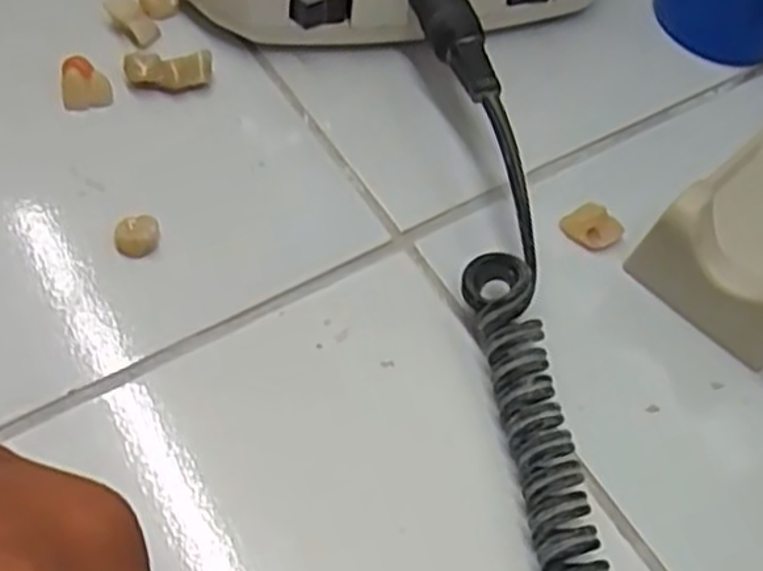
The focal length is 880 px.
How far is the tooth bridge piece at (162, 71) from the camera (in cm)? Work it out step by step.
Edge pixels: (124, 72), (212, 71)
Physical size: about 2.7 cm
Size in the image = sqrt((212 - 124)^2 + (72 - 71)^2) = 88 px
Distance from the camera = focal length * physical size / size in the image = 880 * 2.7 / 88 = 27.0 cm
